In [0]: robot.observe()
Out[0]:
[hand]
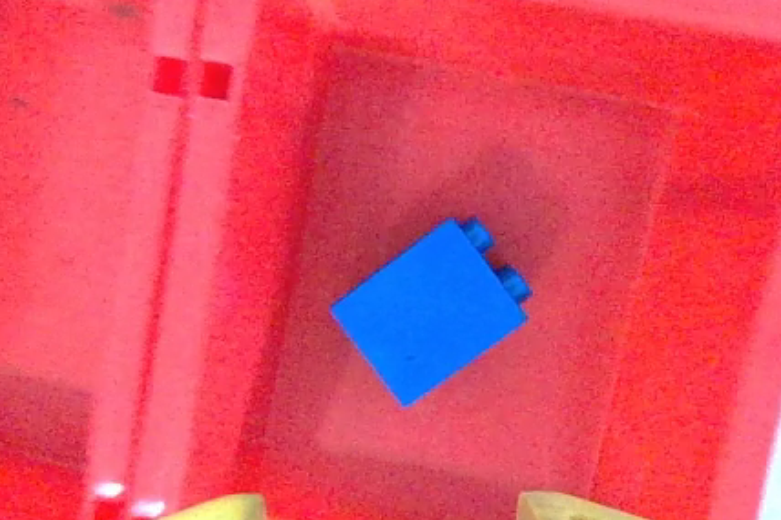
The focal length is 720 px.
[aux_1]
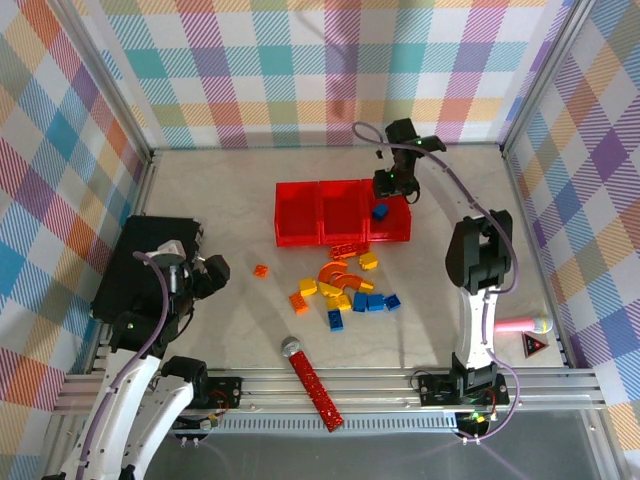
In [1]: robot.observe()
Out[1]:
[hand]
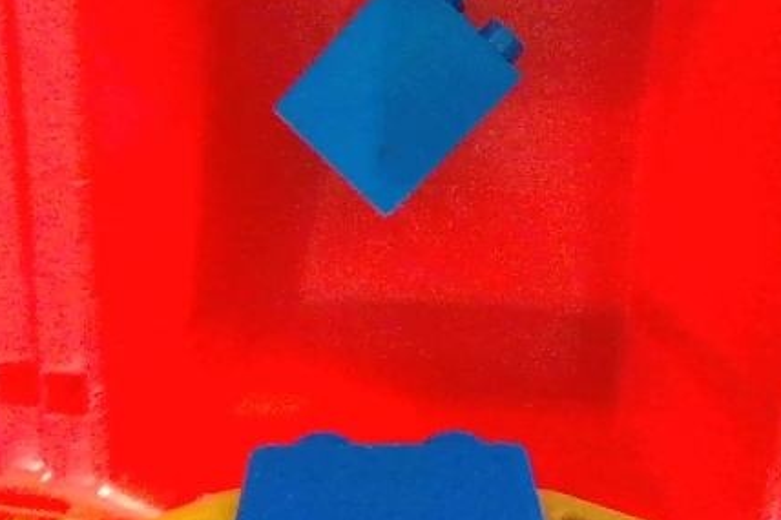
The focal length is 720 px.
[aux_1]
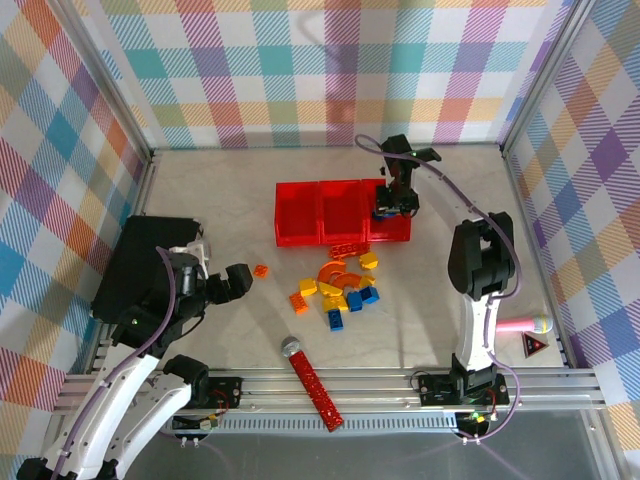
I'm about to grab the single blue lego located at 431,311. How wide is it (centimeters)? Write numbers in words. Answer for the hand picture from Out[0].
Four centimetres

